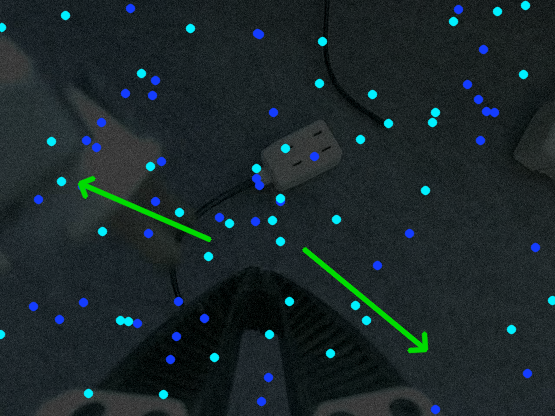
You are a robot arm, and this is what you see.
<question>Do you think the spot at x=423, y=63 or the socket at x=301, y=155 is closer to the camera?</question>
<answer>socket at x=301, y=155</answer>
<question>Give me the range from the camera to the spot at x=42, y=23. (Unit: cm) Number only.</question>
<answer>27.4</answer>
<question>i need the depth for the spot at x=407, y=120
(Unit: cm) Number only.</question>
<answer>28.7</answer>
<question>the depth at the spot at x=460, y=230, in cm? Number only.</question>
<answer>27.7</answer>
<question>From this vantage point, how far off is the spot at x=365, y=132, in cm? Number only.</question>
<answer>28.3</answer>
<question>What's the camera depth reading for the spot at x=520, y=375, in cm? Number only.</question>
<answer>26.6</answer>
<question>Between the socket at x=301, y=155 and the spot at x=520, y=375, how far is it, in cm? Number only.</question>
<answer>21.1</answer>
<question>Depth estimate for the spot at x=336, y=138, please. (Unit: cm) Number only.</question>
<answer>28.0</answer>
